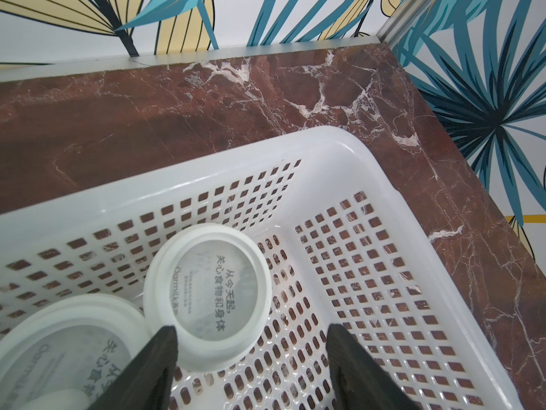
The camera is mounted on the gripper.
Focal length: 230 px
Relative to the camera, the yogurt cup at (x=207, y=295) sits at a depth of 125 mm.
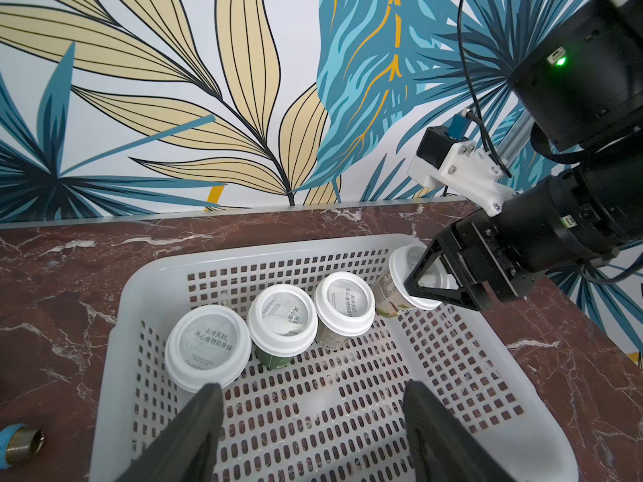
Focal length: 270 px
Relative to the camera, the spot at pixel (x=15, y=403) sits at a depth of 237 mm.
